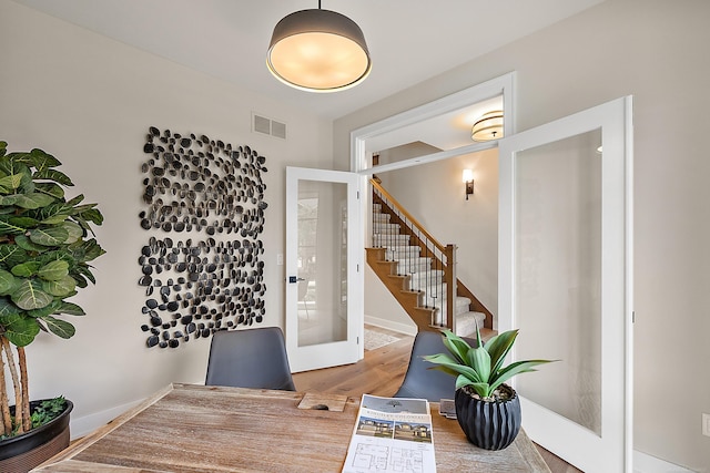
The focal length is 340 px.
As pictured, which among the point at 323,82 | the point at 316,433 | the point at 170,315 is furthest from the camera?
the point at 170,315

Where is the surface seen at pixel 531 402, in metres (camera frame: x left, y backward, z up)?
(-1.16, -2.22, -1.09)

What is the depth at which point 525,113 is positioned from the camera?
2393 millimetres

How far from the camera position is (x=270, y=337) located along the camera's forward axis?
81.9 inches

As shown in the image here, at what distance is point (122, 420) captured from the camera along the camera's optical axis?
119 cm

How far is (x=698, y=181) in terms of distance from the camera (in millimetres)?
1713

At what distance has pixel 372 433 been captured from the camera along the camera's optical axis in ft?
3.66

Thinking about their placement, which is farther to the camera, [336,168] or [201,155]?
[336,168]

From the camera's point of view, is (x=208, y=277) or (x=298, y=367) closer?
(x=208, y=277)

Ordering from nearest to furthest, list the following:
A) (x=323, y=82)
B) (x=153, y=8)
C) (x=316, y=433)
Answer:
(x=316, y=433), (x=323, y=82), (x=153, y=8)

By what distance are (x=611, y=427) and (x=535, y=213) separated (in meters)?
1.27

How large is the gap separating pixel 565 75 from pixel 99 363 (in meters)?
3.68

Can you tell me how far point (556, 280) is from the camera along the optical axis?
2.20 m

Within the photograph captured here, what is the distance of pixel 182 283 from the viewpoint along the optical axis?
2732 mm

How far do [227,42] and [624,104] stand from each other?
250 centimetres

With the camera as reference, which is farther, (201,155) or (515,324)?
(201,155)

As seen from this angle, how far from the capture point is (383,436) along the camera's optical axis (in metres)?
1.10

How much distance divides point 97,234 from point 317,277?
1.95 meters

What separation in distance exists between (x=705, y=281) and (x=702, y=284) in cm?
1

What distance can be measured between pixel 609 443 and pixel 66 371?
10.6 ft

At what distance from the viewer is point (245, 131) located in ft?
10.5

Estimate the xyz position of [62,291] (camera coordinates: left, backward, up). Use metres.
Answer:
(1.26, -1.46, -0.24)

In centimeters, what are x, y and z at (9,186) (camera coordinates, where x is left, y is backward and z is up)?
(143, -140, 21)
